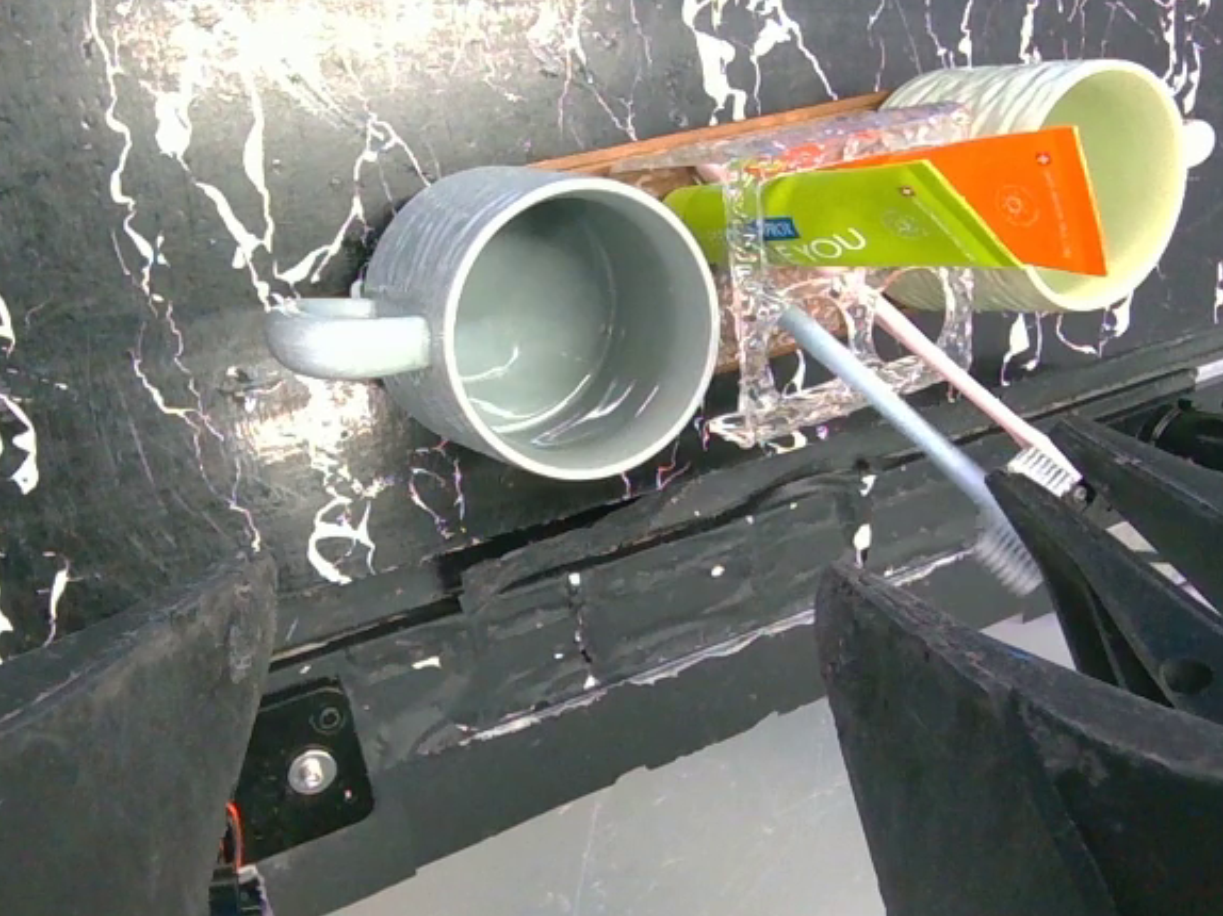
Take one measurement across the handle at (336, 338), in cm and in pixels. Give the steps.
Real size ≈ 4.7 cm
Edge pixels: (267, 338), (429, 338)
Size in pixels = 429 − 267 = 162 px
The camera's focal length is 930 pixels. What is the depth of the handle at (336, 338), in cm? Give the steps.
Depth = focal length × real size ÷ size in pixels = 930 × 4.7 ÷ 162 = 27.0 cm
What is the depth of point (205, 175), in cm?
32.5
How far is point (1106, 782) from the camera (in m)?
0.071
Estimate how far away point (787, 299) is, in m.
0.307
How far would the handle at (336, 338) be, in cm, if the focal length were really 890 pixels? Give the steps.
Depth = focal length × real size ÷ size in pixels = 890 × 4.7 ÷ 162 = 25.8 cm
